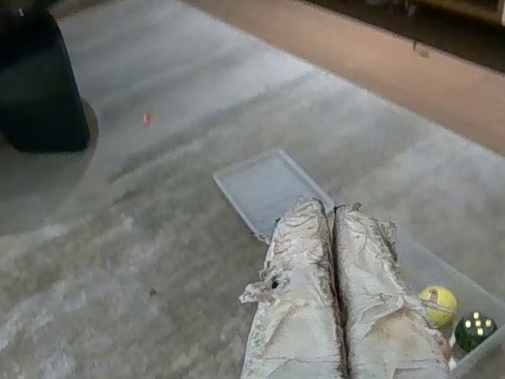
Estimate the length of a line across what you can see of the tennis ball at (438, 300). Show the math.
True size ≈ 6.6 cm
Edge pixels: (431, 286), (449, 323)
Size in pixels = √((449 - 431)² + (323 - 286)²) = 41 px
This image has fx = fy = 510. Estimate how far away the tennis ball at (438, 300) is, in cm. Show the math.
Depth = focal length · true size / size in pixels = 510 · 6.6 / 41 = 82.1 cm
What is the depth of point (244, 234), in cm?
108.1
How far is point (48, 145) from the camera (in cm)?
138.5
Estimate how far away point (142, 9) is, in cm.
209.7
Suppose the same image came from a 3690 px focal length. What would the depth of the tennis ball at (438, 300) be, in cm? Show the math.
Depth = focal length · true size / size in pixels = 3690 · 6.6 / 41 = 594.0 cm
